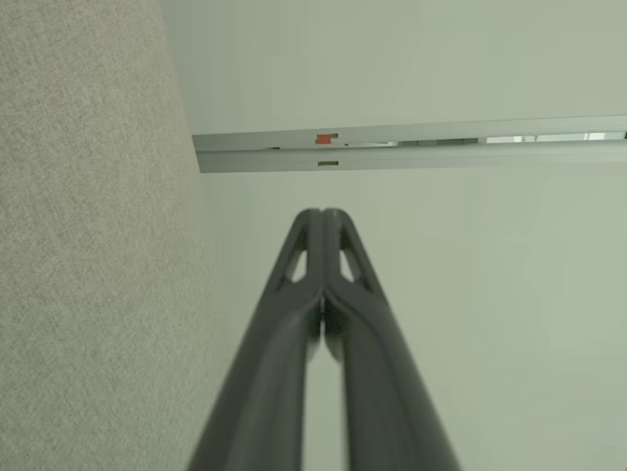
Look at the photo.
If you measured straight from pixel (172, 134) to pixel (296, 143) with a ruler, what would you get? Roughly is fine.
41 cm
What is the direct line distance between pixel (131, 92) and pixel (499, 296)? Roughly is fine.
83 cm
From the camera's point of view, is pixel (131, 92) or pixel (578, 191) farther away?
pixel (578, 191)
